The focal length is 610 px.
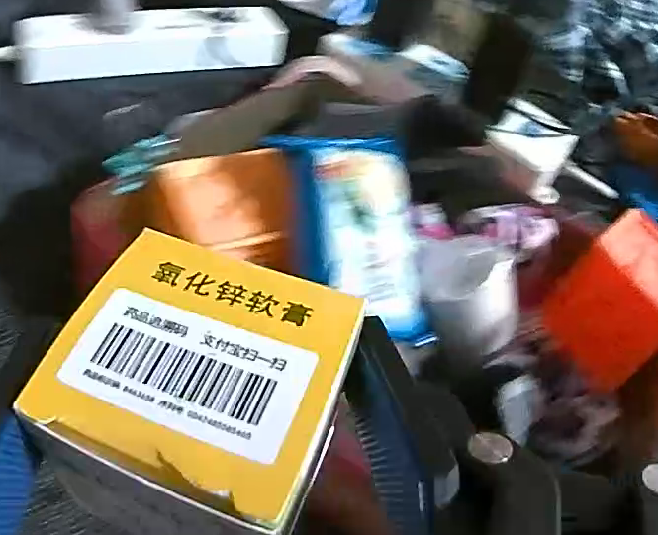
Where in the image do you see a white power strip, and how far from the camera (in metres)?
(148, 44), 0.379 metres

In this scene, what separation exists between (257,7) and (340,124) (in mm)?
190

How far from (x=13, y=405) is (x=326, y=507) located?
165 millimetres

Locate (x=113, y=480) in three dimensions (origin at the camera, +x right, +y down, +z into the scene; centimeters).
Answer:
(-3.0, 3.2, 8.1)

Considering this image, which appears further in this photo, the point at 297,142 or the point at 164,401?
the point at 297,142

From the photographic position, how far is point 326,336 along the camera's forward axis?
0.095m

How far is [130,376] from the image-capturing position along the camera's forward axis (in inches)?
3.35

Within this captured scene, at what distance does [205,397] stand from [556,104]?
0.527m

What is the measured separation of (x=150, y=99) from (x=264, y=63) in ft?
0.317

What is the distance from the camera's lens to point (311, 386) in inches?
3.49

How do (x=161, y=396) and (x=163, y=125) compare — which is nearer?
(x=161, y=396)

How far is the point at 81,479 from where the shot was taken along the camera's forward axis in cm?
8.9

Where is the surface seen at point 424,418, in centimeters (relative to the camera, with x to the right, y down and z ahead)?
(1.5, 2.2, 8.8)

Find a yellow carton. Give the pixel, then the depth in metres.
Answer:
(198, 366), 0.088 metres

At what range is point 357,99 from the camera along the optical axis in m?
0.335

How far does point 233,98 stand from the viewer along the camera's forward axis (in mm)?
395

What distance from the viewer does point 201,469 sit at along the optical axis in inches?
3.07

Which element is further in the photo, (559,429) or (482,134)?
(482,134)

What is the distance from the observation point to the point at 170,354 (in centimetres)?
8.9
